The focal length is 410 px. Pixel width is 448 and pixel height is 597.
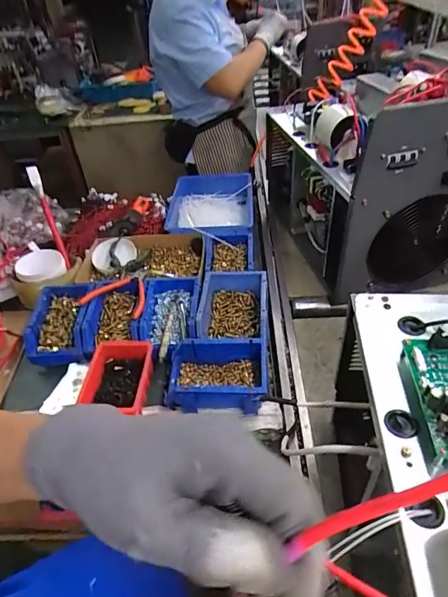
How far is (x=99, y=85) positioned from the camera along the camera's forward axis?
1880 mm

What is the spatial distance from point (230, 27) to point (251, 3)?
133.8 cm

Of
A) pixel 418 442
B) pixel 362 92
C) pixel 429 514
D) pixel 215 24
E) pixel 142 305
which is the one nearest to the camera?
pixel 429 514

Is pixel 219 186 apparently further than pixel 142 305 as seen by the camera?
Yes

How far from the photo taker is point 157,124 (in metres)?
1.684

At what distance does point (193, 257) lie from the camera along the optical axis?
91.2cm

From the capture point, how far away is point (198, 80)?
1.196 meters

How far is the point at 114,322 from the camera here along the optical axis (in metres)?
0.768

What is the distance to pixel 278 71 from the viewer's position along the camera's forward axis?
5.165 ft

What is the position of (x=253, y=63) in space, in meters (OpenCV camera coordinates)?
(0.083, -0.661, 1.148)

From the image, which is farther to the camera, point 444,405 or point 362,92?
point 362,92

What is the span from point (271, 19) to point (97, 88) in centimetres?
104.3

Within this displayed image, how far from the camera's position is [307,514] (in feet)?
0.519

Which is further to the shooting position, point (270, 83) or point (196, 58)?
point (270, 83)

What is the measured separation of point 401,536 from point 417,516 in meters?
0.020

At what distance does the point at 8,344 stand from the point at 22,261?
0.182m

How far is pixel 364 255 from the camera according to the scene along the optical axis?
0.771 metres

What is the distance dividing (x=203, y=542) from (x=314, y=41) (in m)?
1.439

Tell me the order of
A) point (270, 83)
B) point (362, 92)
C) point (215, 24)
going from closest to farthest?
1. point (362, 92)
2. point (215, 24)
3. point (270, 83)

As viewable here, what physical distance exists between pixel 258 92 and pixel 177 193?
46.09 inches

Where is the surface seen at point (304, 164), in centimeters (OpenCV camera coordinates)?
(17.7, -29.5, 89.9)

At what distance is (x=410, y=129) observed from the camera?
62.9cm

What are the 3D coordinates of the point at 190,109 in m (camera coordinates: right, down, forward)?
(-0.108, -0.609, 1.315)
